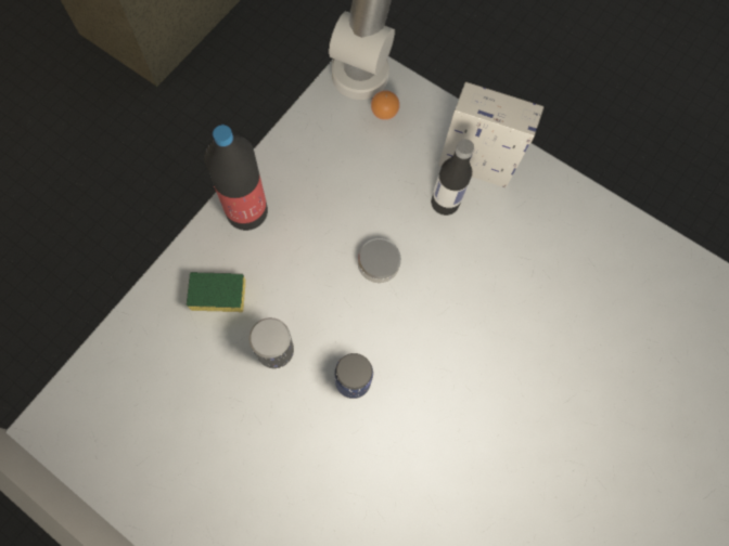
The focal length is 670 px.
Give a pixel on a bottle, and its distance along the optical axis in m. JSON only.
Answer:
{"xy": [453, 180], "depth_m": 1.242}

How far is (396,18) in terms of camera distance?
2573 mm

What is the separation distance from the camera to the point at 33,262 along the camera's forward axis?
2.203 metres

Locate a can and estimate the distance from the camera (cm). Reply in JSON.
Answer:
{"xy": [379, 260], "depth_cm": 130.7}

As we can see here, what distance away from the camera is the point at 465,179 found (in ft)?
4.082

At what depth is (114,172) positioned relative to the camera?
2.321m

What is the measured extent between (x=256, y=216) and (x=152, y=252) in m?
1.053

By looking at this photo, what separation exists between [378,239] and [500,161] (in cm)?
28.3

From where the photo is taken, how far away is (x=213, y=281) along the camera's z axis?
1278mm

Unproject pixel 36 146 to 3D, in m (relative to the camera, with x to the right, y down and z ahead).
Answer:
(-1.186, -0.457, 2.343)

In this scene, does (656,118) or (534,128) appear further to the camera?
(656,118)

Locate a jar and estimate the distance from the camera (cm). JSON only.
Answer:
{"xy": [354, 375], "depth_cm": 115.7}

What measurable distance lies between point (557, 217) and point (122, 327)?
903 millimetres

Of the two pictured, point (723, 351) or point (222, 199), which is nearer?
point (222, 199)

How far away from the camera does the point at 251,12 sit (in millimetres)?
2561

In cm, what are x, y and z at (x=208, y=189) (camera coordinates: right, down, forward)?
(-54.7, -29.6, 231.5)

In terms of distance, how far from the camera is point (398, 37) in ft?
8.352

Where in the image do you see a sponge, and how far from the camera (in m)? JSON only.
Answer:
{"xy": [216, 291], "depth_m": 1.271}

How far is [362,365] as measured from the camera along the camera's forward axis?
1.163 meters

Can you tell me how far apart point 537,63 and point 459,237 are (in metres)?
1.434
